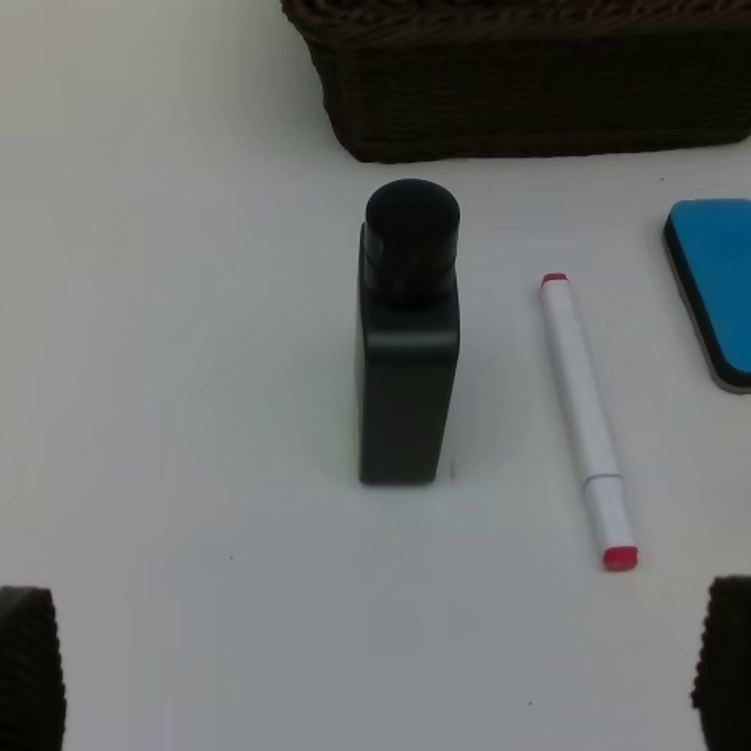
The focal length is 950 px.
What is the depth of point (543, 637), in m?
0.377
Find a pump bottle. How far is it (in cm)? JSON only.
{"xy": [407, 357], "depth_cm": 33.3}
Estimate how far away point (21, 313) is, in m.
0.463
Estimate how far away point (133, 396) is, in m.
0.437
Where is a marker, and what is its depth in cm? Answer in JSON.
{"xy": [582, 420], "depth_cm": 42.1}
